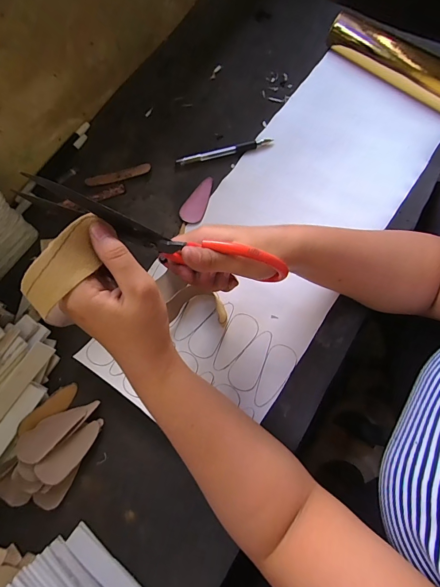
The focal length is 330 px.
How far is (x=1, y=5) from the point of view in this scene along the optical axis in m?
0.32

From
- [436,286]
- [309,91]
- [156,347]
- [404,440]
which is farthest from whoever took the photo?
[309,91]

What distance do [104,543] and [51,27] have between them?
0.54 m

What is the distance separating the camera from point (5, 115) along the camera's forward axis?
368mm

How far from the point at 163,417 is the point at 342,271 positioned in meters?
0.21

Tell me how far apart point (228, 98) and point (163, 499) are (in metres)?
0.51

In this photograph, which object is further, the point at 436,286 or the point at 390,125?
the point at 390,125

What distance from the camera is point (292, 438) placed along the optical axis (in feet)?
1.14

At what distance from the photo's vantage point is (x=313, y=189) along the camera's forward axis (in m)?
0.44

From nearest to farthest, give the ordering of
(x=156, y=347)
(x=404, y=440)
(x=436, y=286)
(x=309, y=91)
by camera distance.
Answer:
(x=156, y=347) < (x=404, y=440) < (x=436, y=286) < (x=309, y=91)

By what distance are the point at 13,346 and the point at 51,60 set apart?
32.5 centimetres

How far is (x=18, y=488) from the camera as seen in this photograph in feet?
1.09

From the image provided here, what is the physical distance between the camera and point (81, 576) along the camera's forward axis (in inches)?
12.18

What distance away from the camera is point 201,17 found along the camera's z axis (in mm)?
501

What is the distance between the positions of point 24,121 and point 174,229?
21.2cm

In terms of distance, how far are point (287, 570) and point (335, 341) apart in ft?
0.71

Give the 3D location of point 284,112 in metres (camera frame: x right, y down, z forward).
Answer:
(0.091, -0.256, 0.468)

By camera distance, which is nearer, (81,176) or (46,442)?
(46,442)

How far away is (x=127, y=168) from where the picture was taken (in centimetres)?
45.1

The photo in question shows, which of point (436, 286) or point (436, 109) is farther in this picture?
point (436, 109)

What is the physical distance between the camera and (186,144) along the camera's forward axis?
0.46 meters

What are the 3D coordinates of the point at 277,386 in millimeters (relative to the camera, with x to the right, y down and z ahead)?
(64, 103, 369)

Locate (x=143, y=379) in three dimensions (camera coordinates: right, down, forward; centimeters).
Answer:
(-5.8, 6.5, 24.8)
